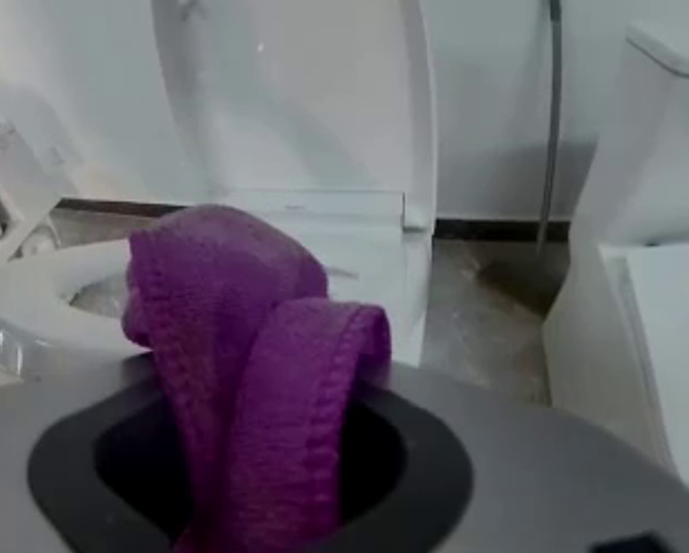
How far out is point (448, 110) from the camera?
2.540ft

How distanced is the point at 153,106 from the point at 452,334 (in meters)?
1.120

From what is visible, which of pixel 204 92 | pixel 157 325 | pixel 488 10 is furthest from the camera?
pixel 488 10

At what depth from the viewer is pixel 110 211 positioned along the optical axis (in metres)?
1.376

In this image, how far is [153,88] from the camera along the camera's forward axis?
79.9 centimetres

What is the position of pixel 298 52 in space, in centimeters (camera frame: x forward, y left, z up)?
(39.9, 5.2, 30.6)

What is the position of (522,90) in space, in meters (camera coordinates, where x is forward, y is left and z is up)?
(0.709, -0.443, 0.402)

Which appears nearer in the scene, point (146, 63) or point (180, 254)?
point (180, 254)

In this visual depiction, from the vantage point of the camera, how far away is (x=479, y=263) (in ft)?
3.447

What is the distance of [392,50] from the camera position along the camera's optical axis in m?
0.386

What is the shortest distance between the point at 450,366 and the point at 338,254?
0.527m

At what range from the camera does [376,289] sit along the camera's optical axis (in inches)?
20.40

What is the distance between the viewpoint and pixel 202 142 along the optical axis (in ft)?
1.692

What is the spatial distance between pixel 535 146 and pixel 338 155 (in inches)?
24.23

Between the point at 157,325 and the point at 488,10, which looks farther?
the point at 488,10

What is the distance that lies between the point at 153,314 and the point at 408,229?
1.678 ft

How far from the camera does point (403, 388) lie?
89mm
